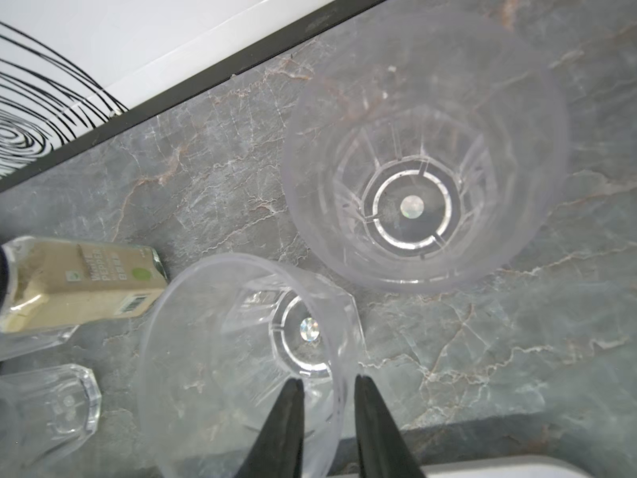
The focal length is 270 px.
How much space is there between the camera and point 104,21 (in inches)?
8.62

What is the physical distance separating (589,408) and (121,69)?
0.412 meters

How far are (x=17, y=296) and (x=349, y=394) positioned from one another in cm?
18.6

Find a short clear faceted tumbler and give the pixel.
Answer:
(244, 351)

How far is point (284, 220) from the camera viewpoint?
0.195 meters

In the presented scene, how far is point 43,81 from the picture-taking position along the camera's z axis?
26.2 centimetres

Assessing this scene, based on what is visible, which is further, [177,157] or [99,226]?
[99,226]

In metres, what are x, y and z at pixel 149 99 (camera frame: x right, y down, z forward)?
(-0.178, -0.137, 0.289)

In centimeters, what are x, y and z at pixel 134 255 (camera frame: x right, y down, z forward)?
(-14.0, 1.2, 21.0)

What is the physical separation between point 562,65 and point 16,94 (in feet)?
1.479

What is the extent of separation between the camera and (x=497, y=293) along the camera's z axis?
0.143 metres

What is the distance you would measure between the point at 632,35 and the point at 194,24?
293 millimetres

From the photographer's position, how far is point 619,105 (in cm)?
13.3

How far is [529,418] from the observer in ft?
0.435

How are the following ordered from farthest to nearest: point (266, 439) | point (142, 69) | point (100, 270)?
1. point (142, 69)
2. point (100, 270)
3. point (266, 439)

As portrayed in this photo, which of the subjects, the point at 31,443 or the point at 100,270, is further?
the point at 31,443

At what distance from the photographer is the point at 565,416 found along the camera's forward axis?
128 millimetres

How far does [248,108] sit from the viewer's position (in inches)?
8.52
